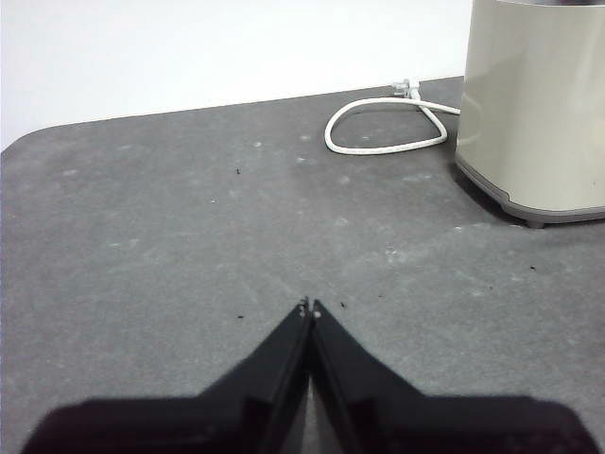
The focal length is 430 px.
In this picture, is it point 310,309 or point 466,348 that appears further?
point 466,348

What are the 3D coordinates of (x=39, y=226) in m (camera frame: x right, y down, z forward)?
(-0.269, -0.001, 0.430)

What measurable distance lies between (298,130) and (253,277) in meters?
0.32

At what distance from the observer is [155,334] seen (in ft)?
0.97

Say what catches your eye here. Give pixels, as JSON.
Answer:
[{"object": "white cord", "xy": [388, 128]}]

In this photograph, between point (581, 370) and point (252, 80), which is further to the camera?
point (252, 80)

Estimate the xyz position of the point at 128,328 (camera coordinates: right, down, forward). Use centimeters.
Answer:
(-12.7, 7.1, 30.2)

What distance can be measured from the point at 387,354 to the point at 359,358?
183 millimetres

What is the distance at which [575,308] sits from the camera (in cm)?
28.4

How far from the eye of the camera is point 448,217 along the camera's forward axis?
0.39 m

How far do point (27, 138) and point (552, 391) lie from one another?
0.75 metres

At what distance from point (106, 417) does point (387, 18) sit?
0.76 metres

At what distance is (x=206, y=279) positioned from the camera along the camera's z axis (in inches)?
13.38

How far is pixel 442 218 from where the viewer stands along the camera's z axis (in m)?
0.39

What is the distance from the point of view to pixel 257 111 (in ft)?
2.25

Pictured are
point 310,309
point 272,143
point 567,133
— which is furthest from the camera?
point 272,143

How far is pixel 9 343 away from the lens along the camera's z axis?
0.30 m

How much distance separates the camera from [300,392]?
0.11 metres
